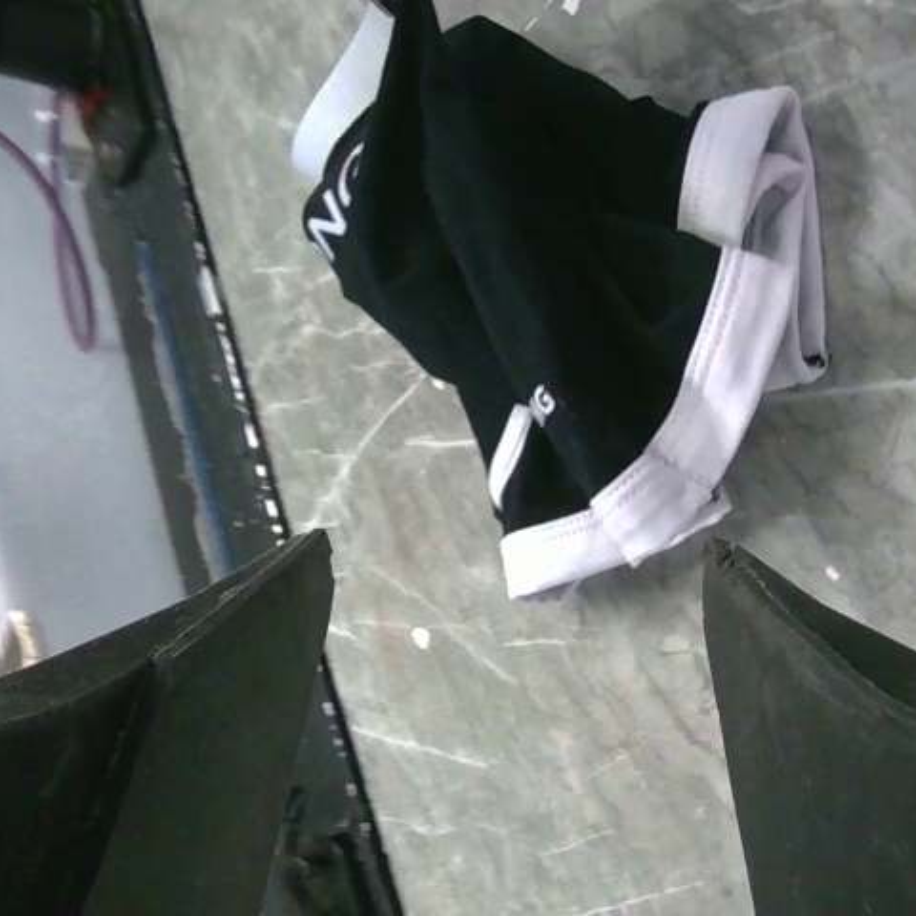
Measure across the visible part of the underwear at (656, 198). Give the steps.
Actual size ≈ 12.5 cm
Endpoints: (402, 343), (800, 117)
Apparent size = √((800 − 402)² + (343 − 117)²) = 458 px
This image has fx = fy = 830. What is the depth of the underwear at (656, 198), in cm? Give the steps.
Depth = focal length × actual size ÷ apparent size = 830 × 12.5 ÷ 458 = 22.7 cm
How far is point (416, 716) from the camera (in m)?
0.35
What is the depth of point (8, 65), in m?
0.50
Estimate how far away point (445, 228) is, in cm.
22.2
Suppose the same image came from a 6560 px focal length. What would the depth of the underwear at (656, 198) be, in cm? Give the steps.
Depth = focal length × actual size ÷ apparent size = 6560 × 12.5 ÷ 458 = 179.0 cm
